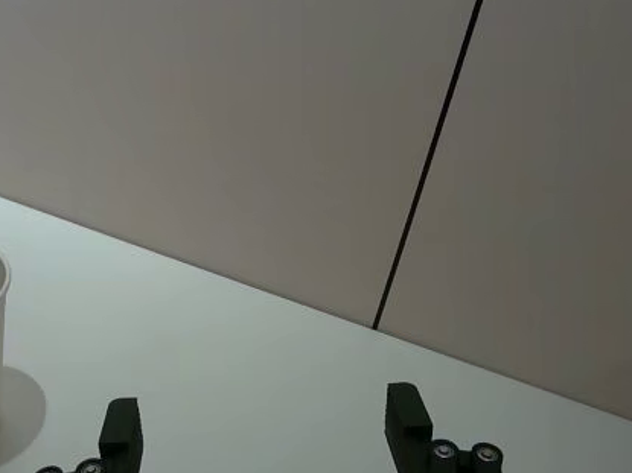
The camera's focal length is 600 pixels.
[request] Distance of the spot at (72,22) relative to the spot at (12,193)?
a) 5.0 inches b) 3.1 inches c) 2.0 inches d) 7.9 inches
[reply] d
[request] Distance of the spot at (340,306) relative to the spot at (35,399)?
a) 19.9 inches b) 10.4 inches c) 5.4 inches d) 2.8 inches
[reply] b
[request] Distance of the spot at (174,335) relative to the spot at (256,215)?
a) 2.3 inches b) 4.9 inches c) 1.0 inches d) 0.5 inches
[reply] b
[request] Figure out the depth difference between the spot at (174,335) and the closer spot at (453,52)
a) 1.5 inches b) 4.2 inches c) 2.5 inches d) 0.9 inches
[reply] c
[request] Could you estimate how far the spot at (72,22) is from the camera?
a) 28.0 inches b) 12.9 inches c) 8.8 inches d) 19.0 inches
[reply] d
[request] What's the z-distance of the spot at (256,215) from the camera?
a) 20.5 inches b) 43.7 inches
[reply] a
